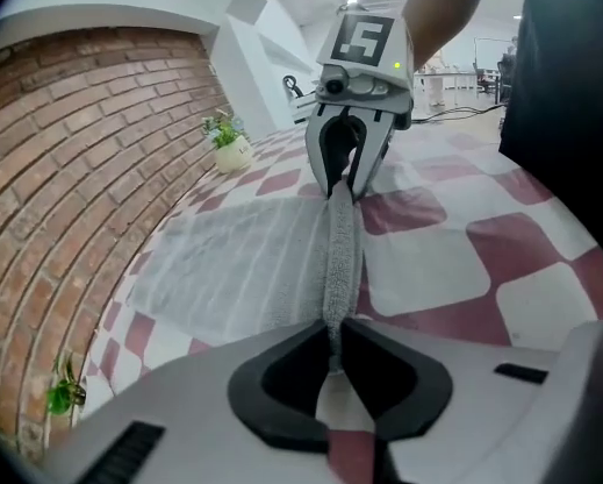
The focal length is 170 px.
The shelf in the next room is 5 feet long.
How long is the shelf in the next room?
5 feet
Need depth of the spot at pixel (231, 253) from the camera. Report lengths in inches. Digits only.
8.2
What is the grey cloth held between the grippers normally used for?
It is normally used for wiping or drying things.
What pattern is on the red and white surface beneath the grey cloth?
Checkered
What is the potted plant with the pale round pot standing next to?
The brick wall
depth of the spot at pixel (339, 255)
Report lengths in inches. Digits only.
5.1
